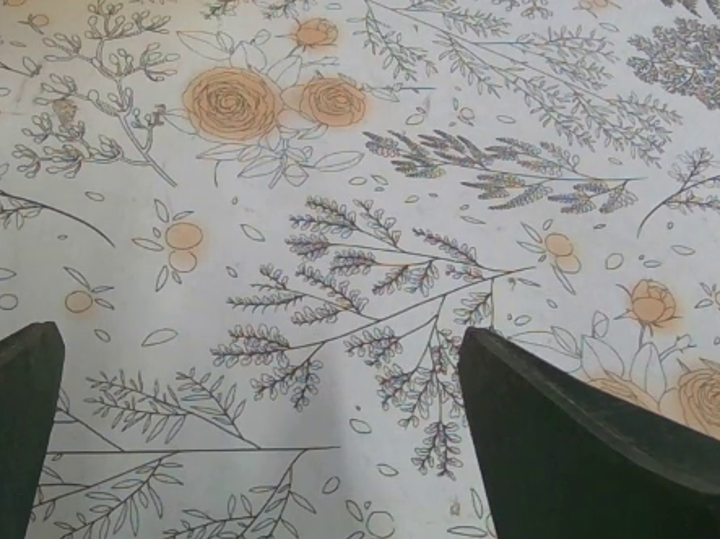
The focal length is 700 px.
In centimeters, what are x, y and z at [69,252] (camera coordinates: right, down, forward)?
(-9.8, -0.6, 22.5)

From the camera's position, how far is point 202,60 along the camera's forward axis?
27.9 cm

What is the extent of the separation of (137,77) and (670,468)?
0.244 metres

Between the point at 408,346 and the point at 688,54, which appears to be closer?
the point at 408,346

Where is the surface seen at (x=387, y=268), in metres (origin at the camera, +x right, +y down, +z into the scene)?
(0.009, 0.000, 0.249)

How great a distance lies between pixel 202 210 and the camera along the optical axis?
244mm

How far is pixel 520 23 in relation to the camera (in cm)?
33.0

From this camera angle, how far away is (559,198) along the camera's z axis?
0.925ft

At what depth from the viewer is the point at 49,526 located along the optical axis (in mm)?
184

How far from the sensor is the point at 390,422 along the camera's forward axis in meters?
0.221

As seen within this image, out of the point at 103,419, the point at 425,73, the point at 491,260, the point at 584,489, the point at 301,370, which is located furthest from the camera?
the point at 425,73

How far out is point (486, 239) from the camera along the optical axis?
0.264 meters

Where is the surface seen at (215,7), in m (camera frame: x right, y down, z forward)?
(-0.063, -0.115, 0.297)

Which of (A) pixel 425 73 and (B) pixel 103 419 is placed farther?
(A) pixel 425 73

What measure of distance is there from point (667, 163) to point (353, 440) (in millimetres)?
183

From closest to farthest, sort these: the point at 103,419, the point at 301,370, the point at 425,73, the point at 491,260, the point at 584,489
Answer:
the point at 584,489 → the point at 103,419 → the point at 301,370 → the point at 491,260 → the point at 425,73

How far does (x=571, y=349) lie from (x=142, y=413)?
0.144 meters

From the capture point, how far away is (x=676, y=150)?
309 mm

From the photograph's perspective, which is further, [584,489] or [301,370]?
[301,370]

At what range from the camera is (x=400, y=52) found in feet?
1.000

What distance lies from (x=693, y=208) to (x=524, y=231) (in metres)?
0.075

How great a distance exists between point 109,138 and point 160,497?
0.132m

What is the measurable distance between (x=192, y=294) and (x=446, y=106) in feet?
0.446
